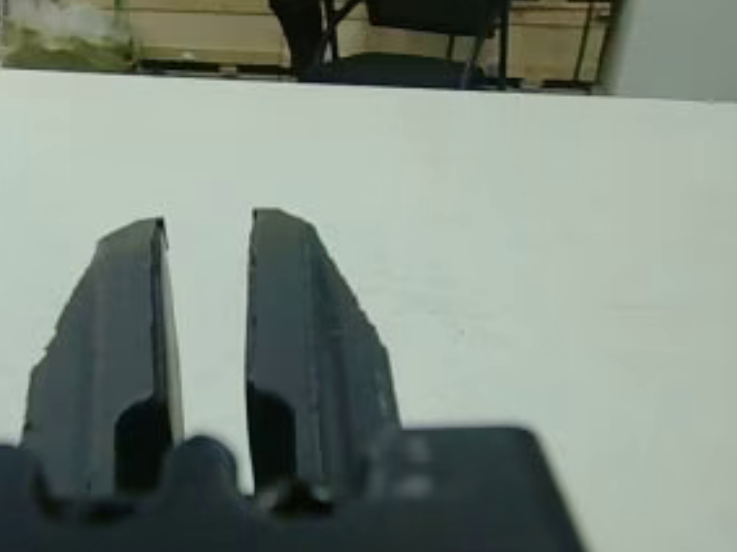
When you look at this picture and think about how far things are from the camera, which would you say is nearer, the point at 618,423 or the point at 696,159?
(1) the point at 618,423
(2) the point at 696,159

(1) the point at 618,423

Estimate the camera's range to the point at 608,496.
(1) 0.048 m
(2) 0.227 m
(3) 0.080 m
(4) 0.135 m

(2) 0.227 m

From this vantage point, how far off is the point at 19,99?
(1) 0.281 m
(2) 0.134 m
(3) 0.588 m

(3) 0.588 m

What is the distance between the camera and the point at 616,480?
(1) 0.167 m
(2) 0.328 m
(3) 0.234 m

(3) 0.234 m

